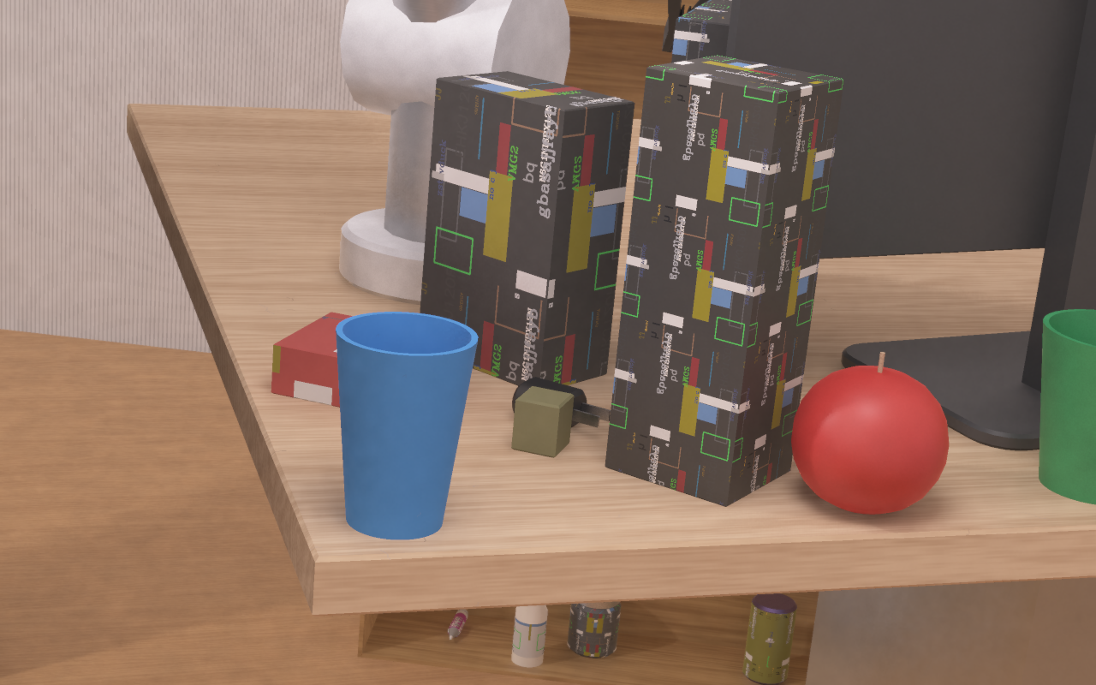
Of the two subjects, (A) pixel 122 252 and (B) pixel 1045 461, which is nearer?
(B) pixel 1045 461

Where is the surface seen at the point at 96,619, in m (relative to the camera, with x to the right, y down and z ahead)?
(-0.665, 0.408, 2.764)

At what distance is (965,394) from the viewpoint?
112.0cm

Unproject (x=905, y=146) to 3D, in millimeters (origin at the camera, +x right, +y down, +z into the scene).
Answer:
(202, -110, 1058)

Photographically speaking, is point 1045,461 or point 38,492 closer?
point 1045,461

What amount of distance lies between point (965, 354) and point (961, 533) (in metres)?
0.277

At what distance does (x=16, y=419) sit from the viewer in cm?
350.1

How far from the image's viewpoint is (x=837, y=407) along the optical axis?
36.31 inches

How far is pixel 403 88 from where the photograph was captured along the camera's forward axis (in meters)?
1.215

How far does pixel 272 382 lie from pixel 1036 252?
0.737 m

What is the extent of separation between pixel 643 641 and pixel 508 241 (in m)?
1.842

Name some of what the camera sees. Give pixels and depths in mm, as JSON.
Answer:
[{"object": "cup", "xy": [401, 418], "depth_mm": 844}, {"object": "box", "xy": [527, 222], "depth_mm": 1065}]

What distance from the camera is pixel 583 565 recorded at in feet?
2.900

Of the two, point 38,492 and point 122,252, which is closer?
point 38,492

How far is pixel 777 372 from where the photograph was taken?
3.131ft

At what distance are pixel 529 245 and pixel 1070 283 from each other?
12.74 inches

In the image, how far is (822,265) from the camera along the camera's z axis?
4.666ft

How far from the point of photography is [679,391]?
944mm
